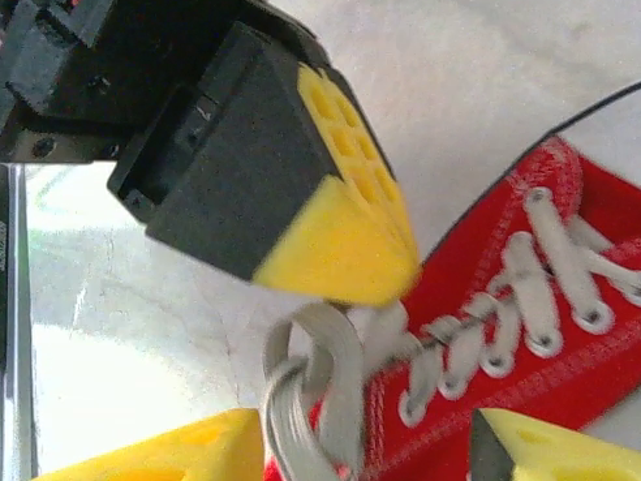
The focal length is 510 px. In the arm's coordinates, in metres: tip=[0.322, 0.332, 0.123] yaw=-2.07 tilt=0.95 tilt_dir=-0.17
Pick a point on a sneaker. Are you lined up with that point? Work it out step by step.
Sneaker: at (568, 286)
Spot straight below the gripper: (462, 448)
Gap right in the image ≈ 0.036 m
Gap up in the image ≈ 0.045 m
Image right, in the arm's axes = (cos(yaw), sin(yaw)) = (cos(-2.07), sin(-2.07)) = (-0.479, -0.878)
Image up, in the arm's axes = (-sin(yaw), cos(yaw)) = (0.878, -0.479)
Move = gap right · image right + gap up · image up = 0.036 · (-0.479, -0.878) + 0.045 · (0.878, -0.479) = (0.022, -0.053) m
Goal = tip + move = (0.322, 0.332) + (0.022, -0.053) = (0.344, 0.279) m
Length of the move = √(0.022² + (-0.053)²) = 0.057 m
Lined up (within 0.02 m)? 0.057 ≥ 0.02, so no
